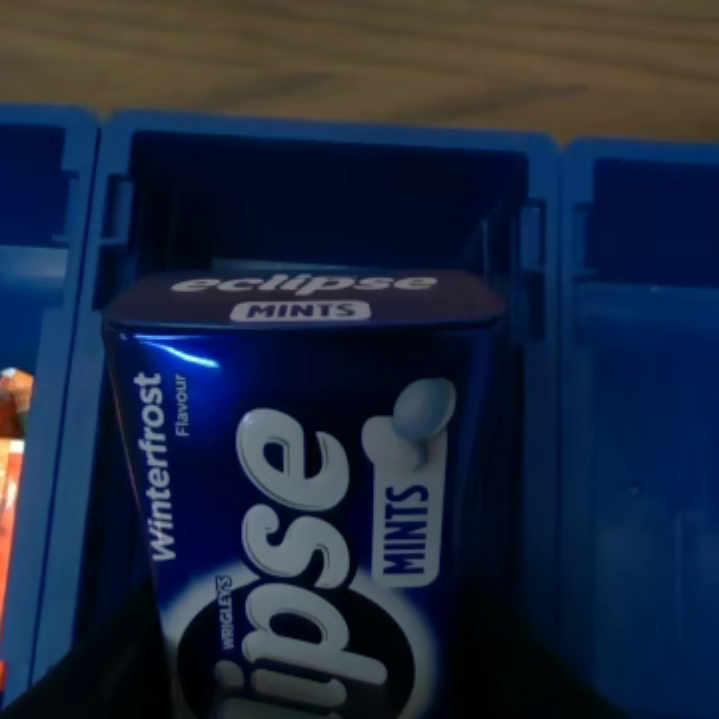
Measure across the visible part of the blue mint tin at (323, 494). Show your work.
Physical size ~ 3.3 cm
Endpoints: (138, 496), (471, 493)
Size in pixels = sqrt((471 - 138)**2 + (496 - 493)**2) = 333 px
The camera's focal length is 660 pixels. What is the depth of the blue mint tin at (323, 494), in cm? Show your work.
Depth = focal length * physical size / size in pixels = 660 * 3.3 / 333 = 6.5 cm
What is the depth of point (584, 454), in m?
0.13
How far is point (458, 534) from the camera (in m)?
0.07
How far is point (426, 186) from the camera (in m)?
0.16
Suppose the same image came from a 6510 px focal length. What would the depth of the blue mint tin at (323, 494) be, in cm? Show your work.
Depth = focal length * physical size / size in pixels = 6510 * 3.3 / 333 = 64.5 cm
